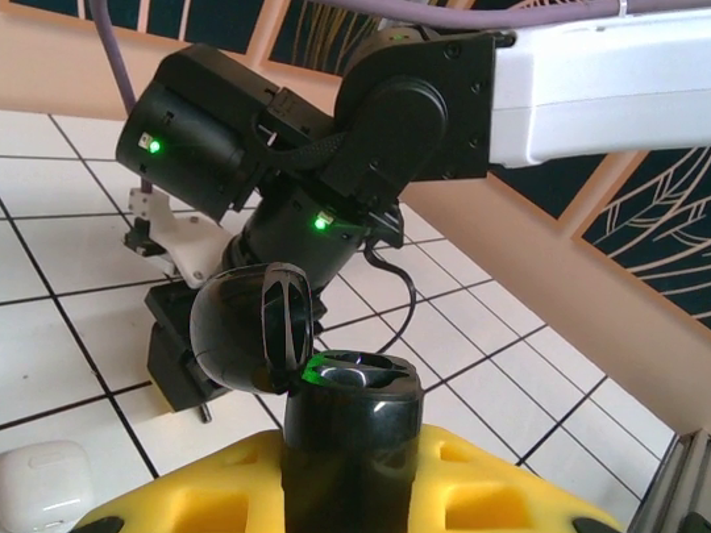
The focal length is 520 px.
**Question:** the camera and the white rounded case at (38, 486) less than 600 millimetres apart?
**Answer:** yes

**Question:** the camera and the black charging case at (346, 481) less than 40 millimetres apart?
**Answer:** no

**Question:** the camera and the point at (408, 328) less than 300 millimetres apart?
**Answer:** no

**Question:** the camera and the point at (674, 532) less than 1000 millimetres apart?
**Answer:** yes

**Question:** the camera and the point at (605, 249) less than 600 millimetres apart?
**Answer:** no

